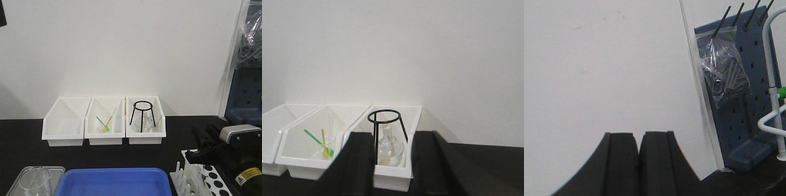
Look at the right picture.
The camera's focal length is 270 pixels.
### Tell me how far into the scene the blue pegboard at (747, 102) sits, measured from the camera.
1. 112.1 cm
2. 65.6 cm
1.

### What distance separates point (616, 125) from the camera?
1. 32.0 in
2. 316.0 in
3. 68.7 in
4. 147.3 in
1.

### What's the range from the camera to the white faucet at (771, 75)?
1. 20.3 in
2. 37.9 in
2.

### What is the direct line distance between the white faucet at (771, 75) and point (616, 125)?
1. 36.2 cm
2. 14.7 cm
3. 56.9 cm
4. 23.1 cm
3.

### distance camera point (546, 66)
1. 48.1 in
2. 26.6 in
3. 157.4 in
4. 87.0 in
2.

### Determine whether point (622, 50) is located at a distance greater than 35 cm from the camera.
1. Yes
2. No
1.

